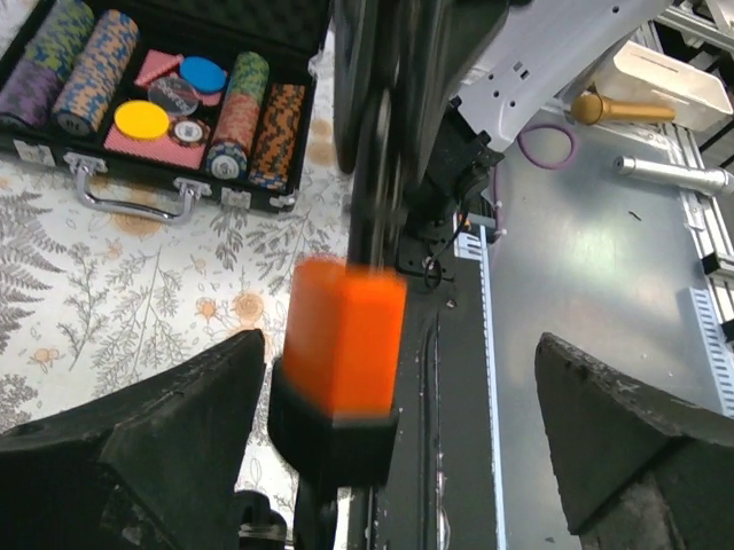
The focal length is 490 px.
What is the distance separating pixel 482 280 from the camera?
0.58 metres

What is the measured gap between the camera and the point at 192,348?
1.507 ft

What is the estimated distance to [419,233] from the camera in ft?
1.89

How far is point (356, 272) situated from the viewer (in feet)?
0.33

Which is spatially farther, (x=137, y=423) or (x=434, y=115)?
(x=434, y=115)

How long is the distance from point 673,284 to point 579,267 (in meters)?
0.17

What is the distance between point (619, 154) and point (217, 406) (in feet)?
2.78

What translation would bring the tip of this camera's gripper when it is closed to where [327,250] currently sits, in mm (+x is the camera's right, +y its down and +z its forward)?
(-51, -47, 398)

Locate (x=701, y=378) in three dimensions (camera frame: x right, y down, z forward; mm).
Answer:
(443, 138, 616)

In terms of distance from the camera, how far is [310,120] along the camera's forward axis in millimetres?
586

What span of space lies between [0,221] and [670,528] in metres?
0.55

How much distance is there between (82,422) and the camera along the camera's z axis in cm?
8.2

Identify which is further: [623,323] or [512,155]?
[512,155]

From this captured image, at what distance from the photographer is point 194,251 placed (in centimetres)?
50.4

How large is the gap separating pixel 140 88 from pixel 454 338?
0.44 m

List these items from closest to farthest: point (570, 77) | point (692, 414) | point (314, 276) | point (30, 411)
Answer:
point (692, 414), point (314, 276), point (30, 411), point (570, 77)

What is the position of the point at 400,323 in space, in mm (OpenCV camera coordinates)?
(7, 10, 101)

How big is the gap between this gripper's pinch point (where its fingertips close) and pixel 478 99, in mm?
382

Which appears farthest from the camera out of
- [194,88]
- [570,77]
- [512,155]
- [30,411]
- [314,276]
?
[512,155]

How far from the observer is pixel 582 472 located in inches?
4.14

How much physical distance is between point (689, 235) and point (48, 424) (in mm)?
880

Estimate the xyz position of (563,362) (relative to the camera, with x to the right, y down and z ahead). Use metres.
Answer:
(0.049, 0.022, 0.118)

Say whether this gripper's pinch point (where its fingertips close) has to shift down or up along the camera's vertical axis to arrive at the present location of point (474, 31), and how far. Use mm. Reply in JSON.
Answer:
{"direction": "up", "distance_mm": 89}

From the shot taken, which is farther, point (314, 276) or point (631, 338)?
point (631, 338)

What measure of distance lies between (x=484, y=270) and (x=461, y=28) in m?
0.48

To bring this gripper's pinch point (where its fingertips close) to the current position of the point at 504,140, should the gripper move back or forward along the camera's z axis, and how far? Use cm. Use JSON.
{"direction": "forward", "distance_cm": 31.9}

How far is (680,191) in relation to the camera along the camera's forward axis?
793mm
